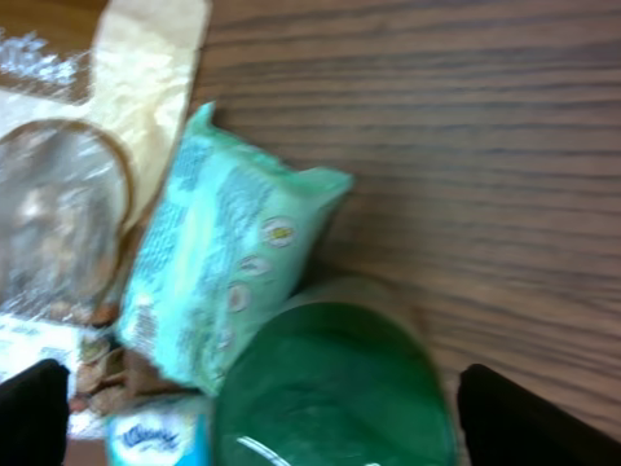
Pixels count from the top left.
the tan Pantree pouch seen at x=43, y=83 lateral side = left
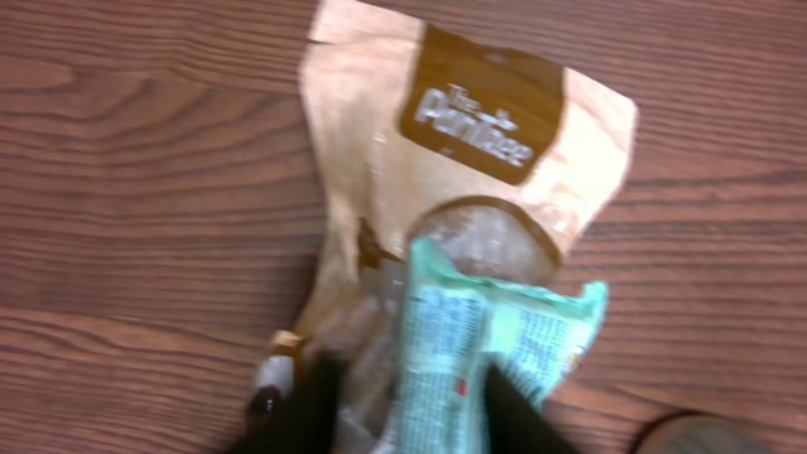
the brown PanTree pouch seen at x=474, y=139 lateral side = right
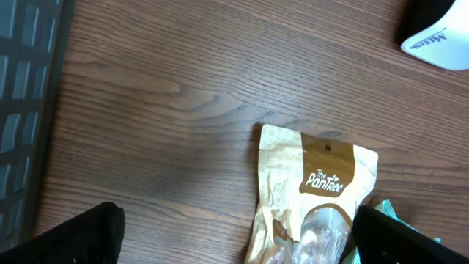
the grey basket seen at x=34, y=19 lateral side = left
